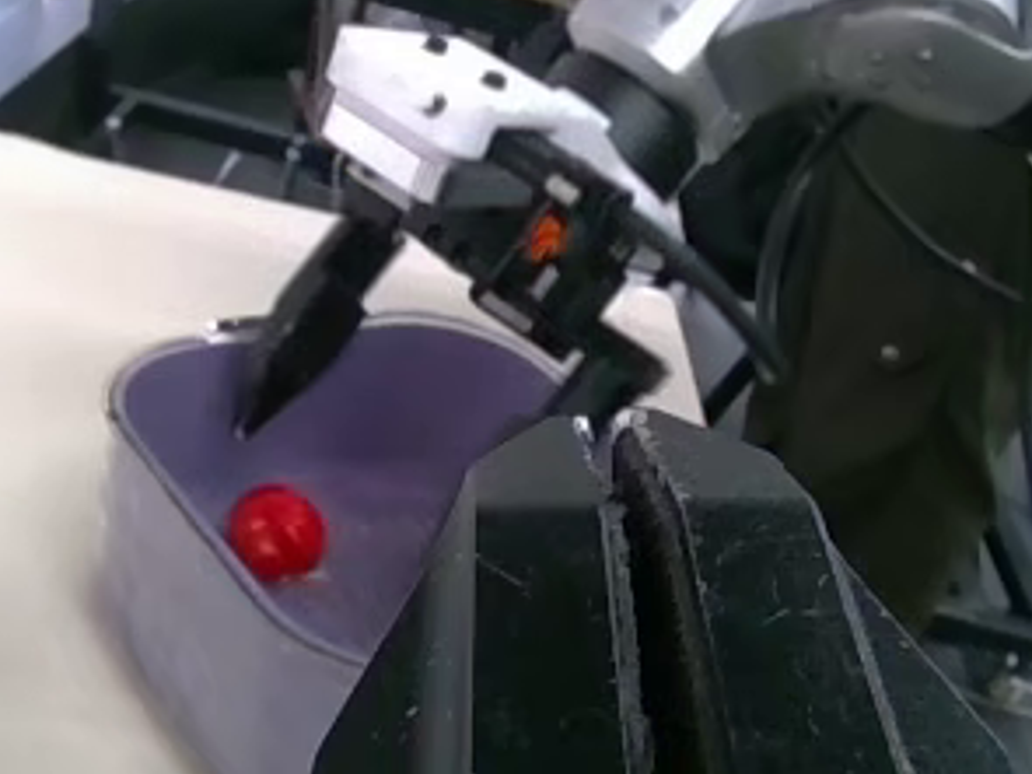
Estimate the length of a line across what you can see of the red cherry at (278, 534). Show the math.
Physical size ≈ 2.9 cm
Opposite edges: (241, 497), (313, 569)
Size in pixels = sqrt((313 - 241)^2 + (569 - 497)^2) = 102 px
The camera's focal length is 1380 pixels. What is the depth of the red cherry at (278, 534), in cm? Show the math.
Depth = focal length * physical size / size in pixels = 1380 * 2.9 / 102 = 39.2 cm
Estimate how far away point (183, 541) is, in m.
0.329
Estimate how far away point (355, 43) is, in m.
0.322
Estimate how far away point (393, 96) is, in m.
0.314
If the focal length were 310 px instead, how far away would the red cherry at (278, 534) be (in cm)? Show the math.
Depth = focal length * physical size / size in pixels = 310 * 2.9 / 102 = 8.8 cm
